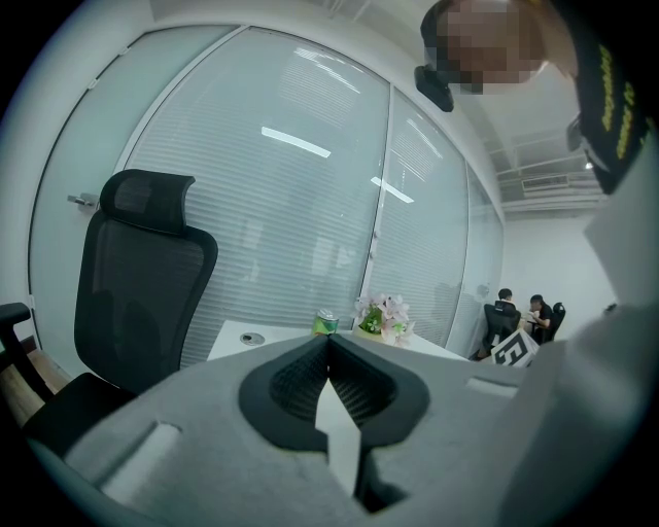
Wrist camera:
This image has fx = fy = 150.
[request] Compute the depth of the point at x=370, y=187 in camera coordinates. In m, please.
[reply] 0.670 m
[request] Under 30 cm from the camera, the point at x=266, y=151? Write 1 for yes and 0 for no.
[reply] 0
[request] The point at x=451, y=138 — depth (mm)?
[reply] 1044 mm
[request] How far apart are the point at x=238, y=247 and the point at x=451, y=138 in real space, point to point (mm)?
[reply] 1974 mm
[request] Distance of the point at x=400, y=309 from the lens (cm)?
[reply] 41.2 cm
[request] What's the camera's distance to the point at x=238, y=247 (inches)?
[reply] 18.9 in
